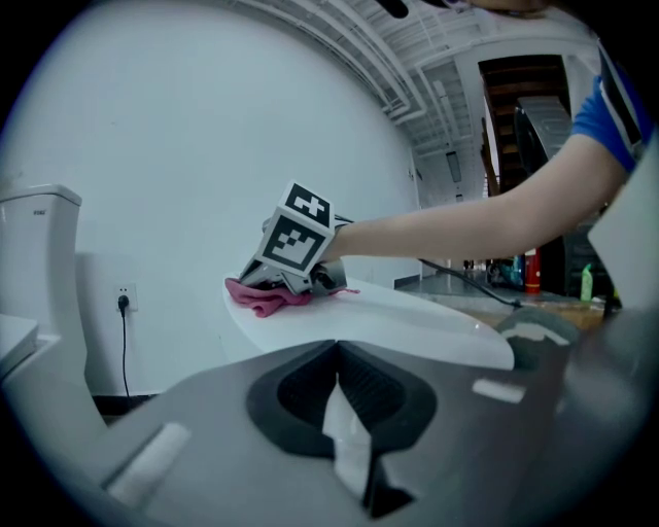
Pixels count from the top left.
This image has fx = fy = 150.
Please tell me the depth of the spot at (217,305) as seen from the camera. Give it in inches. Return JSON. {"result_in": 18.4}
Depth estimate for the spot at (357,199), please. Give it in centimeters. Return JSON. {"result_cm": 103.2}
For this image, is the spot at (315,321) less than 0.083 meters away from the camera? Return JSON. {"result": false}
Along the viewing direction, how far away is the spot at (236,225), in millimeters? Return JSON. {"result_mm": 517}
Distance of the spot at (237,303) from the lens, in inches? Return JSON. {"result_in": 8.9}
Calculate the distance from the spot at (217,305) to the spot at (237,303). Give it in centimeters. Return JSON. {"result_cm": 36.1}
